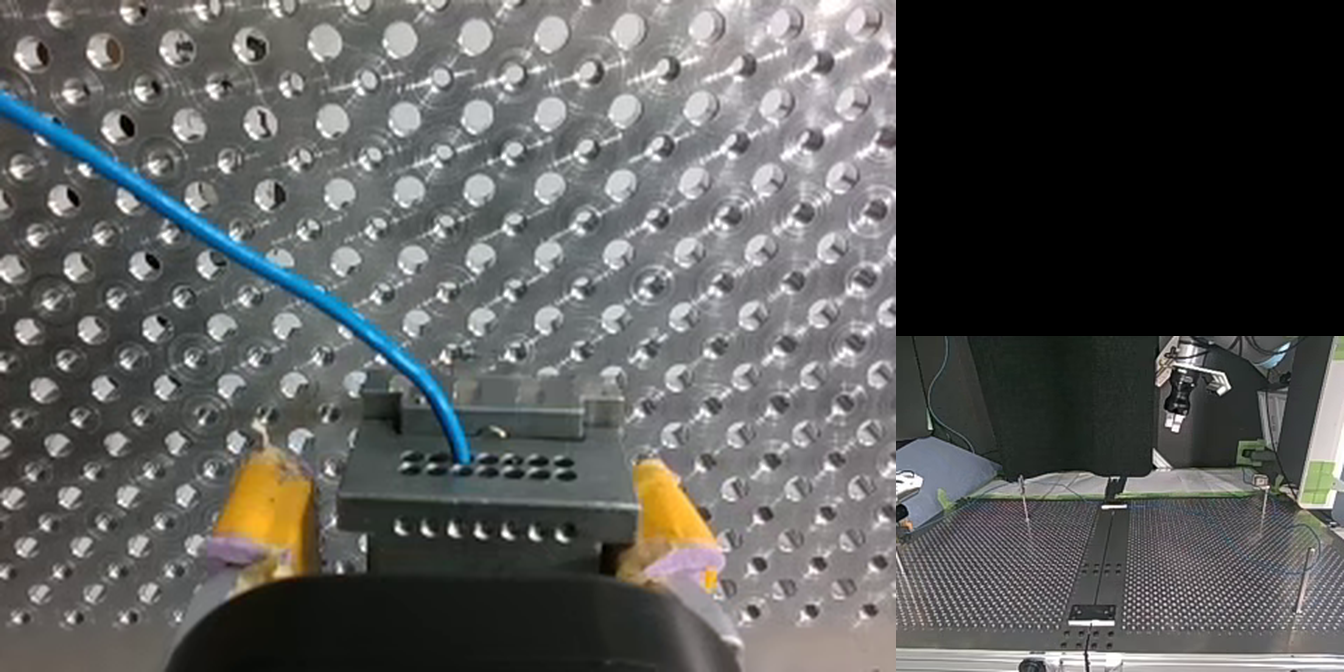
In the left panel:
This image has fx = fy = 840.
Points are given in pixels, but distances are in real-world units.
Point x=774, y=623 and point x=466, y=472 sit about 201 millimeters from each other.
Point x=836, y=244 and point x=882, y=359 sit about 40 millimeters from each other.
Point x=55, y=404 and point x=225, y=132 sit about 104 millimeters from each other.
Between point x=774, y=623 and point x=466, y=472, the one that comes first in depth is point x=466, y=472.
